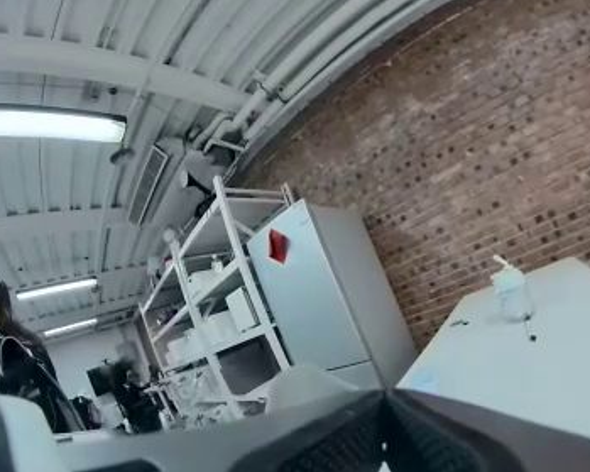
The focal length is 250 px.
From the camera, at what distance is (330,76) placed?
1.880m

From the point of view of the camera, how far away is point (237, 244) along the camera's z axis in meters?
1.626

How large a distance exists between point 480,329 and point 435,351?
0.546 feet

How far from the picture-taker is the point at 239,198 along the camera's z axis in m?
1.854

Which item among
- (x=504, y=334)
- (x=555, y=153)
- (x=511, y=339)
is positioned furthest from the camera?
(x=555, y=153)

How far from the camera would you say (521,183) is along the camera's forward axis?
1.015 m

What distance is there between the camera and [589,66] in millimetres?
664

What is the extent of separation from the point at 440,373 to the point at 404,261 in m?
1.114

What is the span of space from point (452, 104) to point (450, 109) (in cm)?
3.5

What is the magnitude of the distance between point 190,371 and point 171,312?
3.168 feet

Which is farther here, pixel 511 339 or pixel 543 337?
pixel 511 339

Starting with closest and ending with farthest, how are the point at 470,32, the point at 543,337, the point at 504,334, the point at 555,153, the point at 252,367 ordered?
the point at 543,337
the point at 504,334
the point at 555,153
the point at 470,32
the point at 252,367

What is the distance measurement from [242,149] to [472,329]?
225.5 cm

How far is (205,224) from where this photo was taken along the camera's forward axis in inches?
76.17

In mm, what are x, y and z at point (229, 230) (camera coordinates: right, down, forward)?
(-409, -33, 1661)

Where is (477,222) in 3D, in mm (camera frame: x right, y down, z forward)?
(1021, -100, 1203)

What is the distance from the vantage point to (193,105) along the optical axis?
2243mm

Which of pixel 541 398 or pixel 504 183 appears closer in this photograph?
pixel 541 398

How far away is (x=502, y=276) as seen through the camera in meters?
0.539

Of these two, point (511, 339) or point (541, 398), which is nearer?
point (541, 398)

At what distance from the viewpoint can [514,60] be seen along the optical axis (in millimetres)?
977

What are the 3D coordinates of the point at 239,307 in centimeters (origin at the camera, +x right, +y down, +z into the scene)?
(-38.7, 46.6, 174.9)

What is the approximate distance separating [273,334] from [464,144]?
1.596 metres
